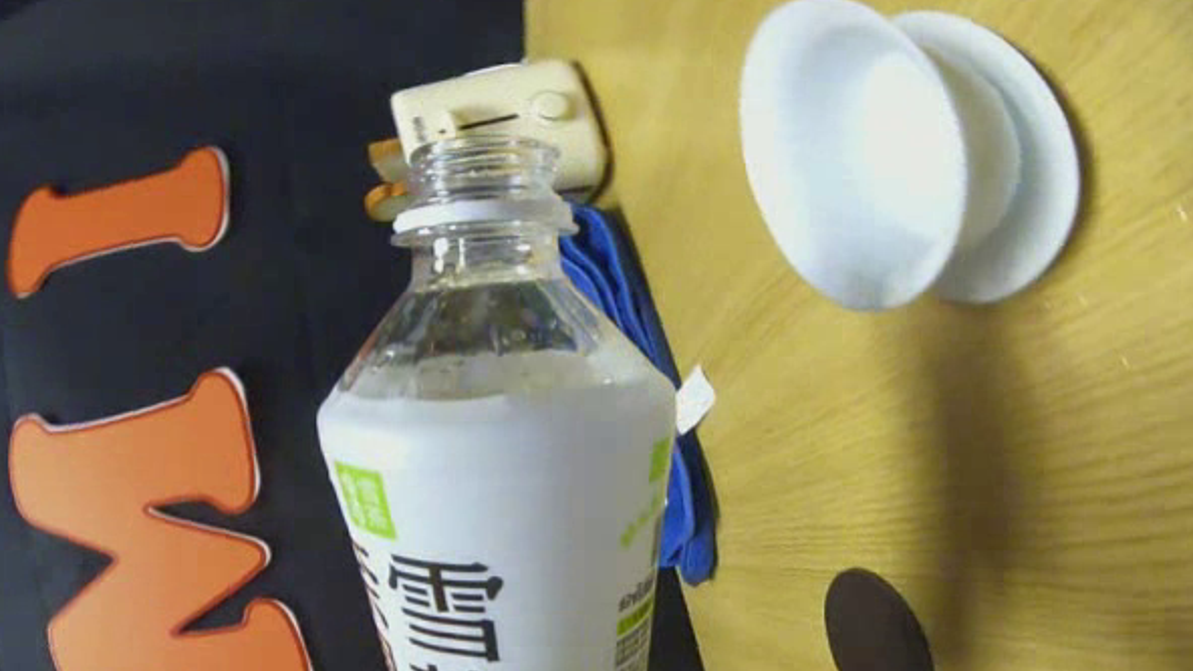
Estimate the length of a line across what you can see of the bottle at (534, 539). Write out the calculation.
Physical size ≈ 4.6 cm
Edge pixels: (349, 530), (655, 546)
Apparent size = sqrt((655 - 349)^2 + (546 - 530)^2) = 306 px
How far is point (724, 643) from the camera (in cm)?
46.2
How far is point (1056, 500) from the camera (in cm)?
12.9
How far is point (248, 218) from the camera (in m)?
0.585
